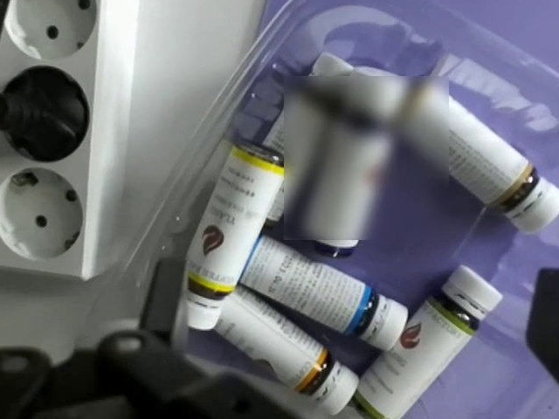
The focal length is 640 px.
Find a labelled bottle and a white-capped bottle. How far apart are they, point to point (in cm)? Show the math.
Labelled bottle: pixel (303, 284), depth ~ 27.6 cm
White-capped bottle: pixel (493, 170), depth ~ 25.8 cm
Difference in the image plane ~ 8.9 cm
Depth difference = 27.6 - 25.8 = 1.8 cm
Total distance = sqrt(difference in the image plane**2 + depth difference**2) = sqrt(8.9**2 + 1.8**2) = 9.1 cm
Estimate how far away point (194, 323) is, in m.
0.270
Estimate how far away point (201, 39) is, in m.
0.292
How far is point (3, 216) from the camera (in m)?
0.281
